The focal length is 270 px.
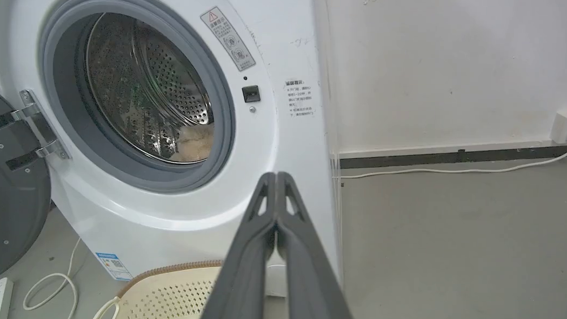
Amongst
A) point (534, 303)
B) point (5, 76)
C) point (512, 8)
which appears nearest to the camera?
point (5, 76)

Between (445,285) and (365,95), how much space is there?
558 millimetres

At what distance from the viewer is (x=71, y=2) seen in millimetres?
336

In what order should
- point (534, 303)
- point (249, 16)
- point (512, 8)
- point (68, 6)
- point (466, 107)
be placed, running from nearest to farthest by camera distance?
point (249, 16)
point (68, 6)
point (534, 303)
point (512, 8)
point (466, 107)

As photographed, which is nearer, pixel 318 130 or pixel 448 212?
pixel 318 130

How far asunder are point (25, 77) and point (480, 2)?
1004 mm

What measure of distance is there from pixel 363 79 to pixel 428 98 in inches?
8.03

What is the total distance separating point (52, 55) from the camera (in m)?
0.38

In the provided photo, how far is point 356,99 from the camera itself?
86.7 centimetres

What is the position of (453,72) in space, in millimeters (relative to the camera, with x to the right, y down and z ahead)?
(483, -249, 774)

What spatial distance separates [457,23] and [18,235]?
43.85 inches

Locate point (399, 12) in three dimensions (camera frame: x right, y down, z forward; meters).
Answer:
(0.307, -0.393, 0.721)

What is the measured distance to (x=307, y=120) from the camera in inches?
13.69

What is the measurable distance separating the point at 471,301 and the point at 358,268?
0.23 metres

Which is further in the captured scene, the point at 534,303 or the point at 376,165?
the point at 376,165

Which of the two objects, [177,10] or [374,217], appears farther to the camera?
[374,217]

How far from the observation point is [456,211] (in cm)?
74.7

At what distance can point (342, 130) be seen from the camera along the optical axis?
0.93 meters

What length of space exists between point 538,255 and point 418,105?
0.48 m

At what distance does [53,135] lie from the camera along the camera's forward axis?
46.9cm

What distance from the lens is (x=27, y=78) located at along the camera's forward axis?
0.41 metres

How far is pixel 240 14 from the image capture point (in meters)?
0.30

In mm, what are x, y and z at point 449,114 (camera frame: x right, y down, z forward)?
(508, -139, 837)
